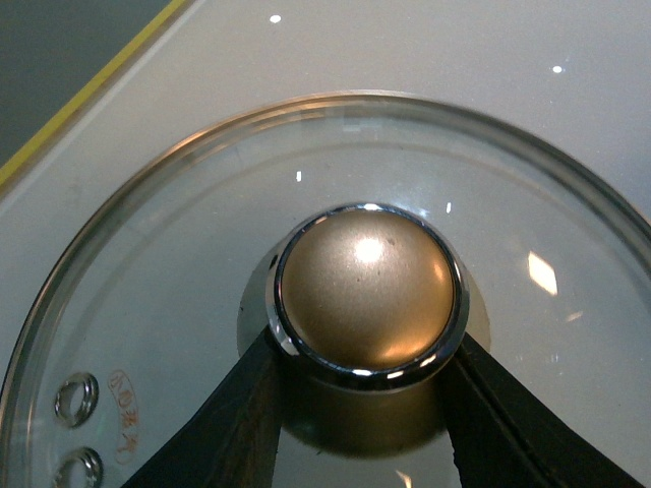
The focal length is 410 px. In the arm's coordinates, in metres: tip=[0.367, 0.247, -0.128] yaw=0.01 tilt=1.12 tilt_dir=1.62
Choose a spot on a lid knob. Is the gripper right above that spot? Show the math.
Lid knob: at (367, 285)
Spot straight below the gripper: (360, 335)
Error right in the image ≈ 0.001 m
Error up in the image ≈ 0.002 m
Image right, in the arm's axes = (cos(yaw), sin(yaw)) = (cos(0.01), sin(0.01)) = (1.000, 0.010)
Image up, in the arm's axes = (-sin(yaw), cos(yaw)) = (-0.010, 1.000)
Move = error right · image right + error up · image up = 0.001 · (1.000, 0.010) + 0.002 · (-0.010, 1.000) = (0.001, 0.002) m
Target = tip + move = (0.367, 0.247) + (0.001, 0.002) = (0.368, 0.249) m
Length of the move = √(0.001² + 0.002²) = 0.002 m
Lined up (within 0.02 m)? 0.002 < 0.02, so yes
